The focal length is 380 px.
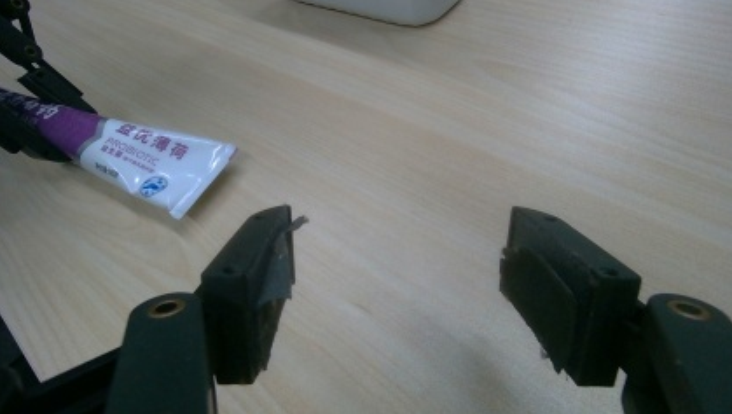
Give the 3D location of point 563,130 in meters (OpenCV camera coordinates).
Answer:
(0.098, -0.038, 0.187)

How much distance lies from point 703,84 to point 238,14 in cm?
31.5

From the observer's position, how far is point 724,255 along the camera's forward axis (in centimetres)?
14.1

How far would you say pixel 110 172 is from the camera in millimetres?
192

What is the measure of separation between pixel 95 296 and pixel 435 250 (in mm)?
155

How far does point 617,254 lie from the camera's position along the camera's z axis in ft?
0.48

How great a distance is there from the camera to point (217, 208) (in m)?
0.19

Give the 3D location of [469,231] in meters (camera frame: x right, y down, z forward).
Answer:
(0.044, 0.010, 0.162)

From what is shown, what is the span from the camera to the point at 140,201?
0.20 metres

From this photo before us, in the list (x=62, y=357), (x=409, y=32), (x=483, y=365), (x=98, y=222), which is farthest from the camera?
(x=409, y=32)

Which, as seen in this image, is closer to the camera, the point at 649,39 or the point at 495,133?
the point at 495,133

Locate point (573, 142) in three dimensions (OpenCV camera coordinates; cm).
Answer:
(10.0, -3.1, 18.1)

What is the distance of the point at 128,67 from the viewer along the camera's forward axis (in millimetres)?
288

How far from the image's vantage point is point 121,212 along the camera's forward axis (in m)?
0.20

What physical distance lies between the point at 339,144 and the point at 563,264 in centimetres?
14.7

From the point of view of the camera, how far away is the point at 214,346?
7.0cm

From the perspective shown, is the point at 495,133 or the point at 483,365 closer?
the point at 483,365

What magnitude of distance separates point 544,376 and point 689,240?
81 millimetres

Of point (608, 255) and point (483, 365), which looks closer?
point (608, 255)

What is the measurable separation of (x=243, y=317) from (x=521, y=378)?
0.336ft

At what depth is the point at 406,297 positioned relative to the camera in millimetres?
150

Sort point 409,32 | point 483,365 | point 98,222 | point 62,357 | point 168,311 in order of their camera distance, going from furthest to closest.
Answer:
point 409,32 → point 98,222 → point 62,357 → point 483,365 → point 168,311

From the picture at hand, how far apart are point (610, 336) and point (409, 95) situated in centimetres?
17.5
